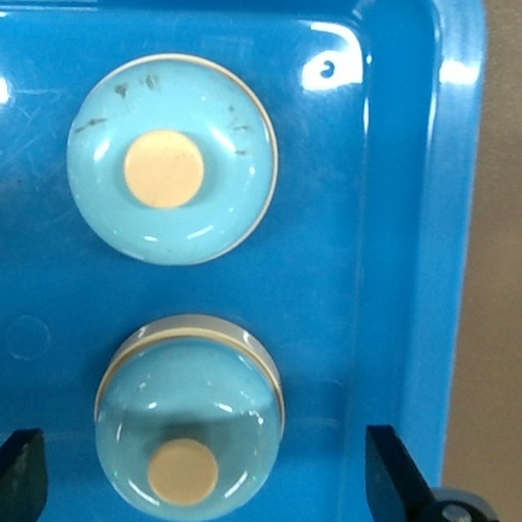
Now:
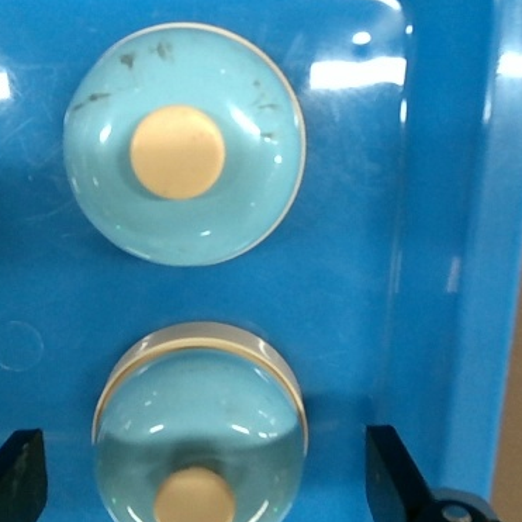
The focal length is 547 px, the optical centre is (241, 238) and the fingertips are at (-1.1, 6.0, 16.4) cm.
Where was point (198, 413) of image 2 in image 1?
[186, 393]
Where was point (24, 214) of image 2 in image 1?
[32, 221]
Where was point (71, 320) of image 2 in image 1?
[75, 313]
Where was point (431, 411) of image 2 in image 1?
[390, 391]
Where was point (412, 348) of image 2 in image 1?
[375, 335]
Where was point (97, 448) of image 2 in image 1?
[99, 425]
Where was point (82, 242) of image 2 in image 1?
[84, 245]
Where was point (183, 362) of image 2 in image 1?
[174, 349]
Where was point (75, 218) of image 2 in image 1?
[77, 224]
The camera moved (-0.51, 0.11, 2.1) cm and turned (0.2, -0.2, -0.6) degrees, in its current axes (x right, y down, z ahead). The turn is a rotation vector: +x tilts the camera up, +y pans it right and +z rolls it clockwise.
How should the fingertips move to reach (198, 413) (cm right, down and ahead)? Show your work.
In image 1: (186, 393)
Lens distortion: small
Without the rotation = (186, 393) rotated by (-0.2, 0.2, 0.6) degrees = (186, 394)
Parallax in y = 394 - 413 = -19 px
Pixels from centre = 394 - 238 = 156 px
Depth = (focal length * move down - pixels from centre * move ahead) / parallax = (547 * 0.11 - 156 * 2.1) / (-19) = (60.17 - 327.6) / (-19) = -267.43 / (-19) = 14.1 cm
Right of the camera = (x - centre x) * depth / focal length = (198 - 241) * 14.1 / 547 = -1.1 cm
Down from the camera = (y - centre y) * depth / focal length = (413 - 238) * 14.1 / 547 = 4.5 cm
Offset = (right, down, depth) - fingertips = (-1.1, 4.5, 14.1) - (-1.1, 6.0, 16.4) = (0.0, -1.5, -2.3) cm
If I closed now, would that point be between the fingertips? maybe
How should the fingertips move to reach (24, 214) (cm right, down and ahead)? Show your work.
In image 1: (32, 221)
Lens distortion: small
Without the rotation = (32, 221) rotated by (-0.2, 0.2, 0.6) degrees = (34, 221)
Parallax in x = 34 - 24 = 10 px
Pixels from centre = 34 - 241 = -207 px
Depth = (focal length * move right - pixels from centre * move ahead) / parallax = (547 * (-0.51) - (-207) * 2.1) / 10 = (-278.97 - (-434.7)) / 10 = 155.73 / 10 = 15.6 cm
Right of the camera = (x - centre x) * depth / focal length = (24 - 241) * 15.6 / 547 = -6.2 cm
Down from the camera = (y - centre y) * depth / focal length = (214 - 238) * 15.6 / 547 = -0.7 cm
Offset = (right, down, depth) - fingertips = (-6.2, -0.7, 15.6) - (-1.1, 6.0, 16.4) = (-5.1, -6.7, -0.8) cm
If I closed now, would that point be between the fingertips? no
